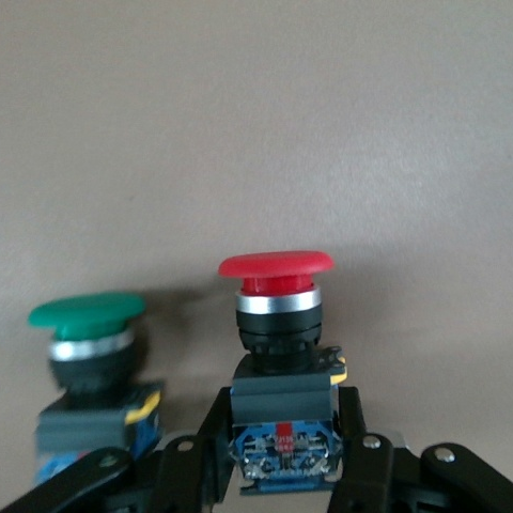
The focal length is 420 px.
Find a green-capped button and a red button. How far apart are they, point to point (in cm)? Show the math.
Green-capped button: at (93, 315), depth ≈ 14.9 cm
Red button: at (278, 273), depth ≈ 13.7 cm
Offset in the image plane ≈ 7.0 cm
Depth offset = 14.9 - 13.7 = 1.2 cm
Straight-line distance = √(offset in the image plane² + depth offset²) = √(7.0² + 1.2²) = 7.1 cm
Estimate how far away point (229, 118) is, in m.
0.17
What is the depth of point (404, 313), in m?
0.17
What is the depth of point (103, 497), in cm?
10.0
